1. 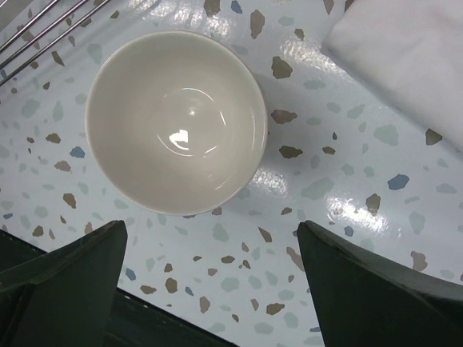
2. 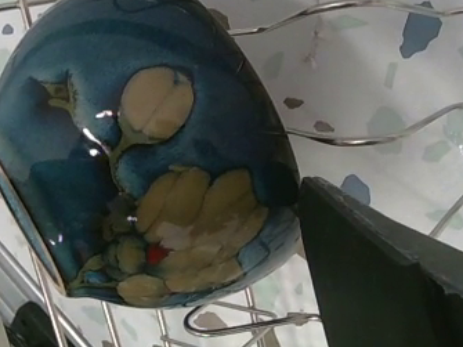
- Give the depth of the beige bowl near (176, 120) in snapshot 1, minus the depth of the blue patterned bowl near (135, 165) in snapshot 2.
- 0.116m
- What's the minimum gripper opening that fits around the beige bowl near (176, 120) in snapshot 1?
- 0.114m
